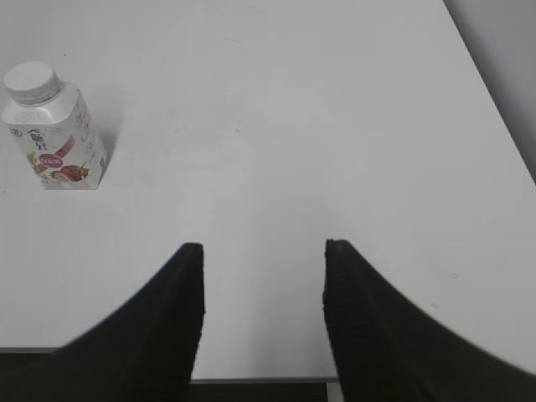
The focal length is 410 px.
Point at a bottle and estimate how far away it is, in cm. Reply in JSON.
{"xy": [54, 135], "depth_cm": 35.5}
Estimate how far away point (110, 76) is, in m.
0.529
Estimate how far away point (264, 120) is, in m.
0.486
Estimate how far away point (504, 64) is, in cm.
54.7
